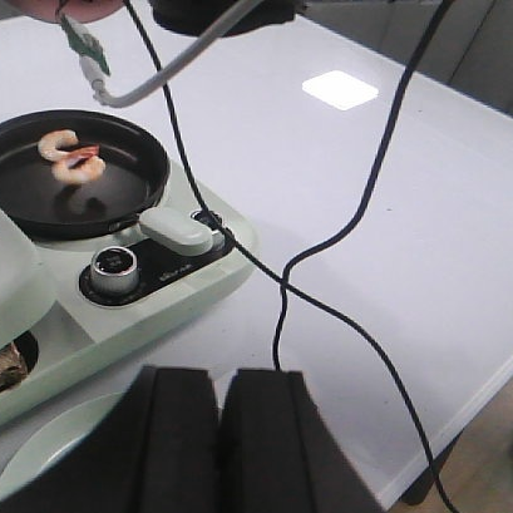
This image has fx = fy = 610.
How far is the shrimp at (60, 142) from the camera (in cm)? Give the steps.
Physical size ≈ 3.7 cm
Edges: (40, 153), (76, 135)
Size in the image = sqrt((76 - 40)^2 + (153 - 135)^2) = 40 px
Distance = focal length * physical size / size in the image = 610 * 3.7 / 40 = 56.4 cm
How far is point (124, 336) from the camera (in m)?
0.423
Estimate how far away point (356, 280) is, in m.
0.567
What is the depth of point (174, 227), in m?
0.438
